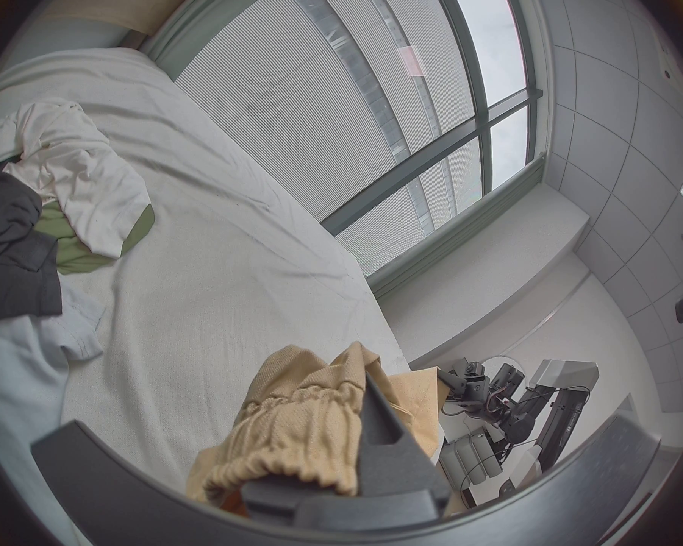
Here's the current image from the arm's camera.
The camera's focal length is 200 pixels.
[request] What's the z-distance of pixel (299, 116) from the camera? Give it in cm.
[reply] 89.2 centimeters
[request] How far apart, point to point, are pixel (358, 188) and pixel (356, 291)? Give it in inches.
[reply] 32.0 inches
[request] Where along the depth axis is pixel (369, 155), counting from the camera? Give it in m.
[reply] 1.219 meters
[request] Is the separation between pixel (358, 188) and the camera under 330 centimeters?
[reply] Yes
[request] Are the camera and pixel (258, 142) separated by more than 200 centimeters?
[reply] No
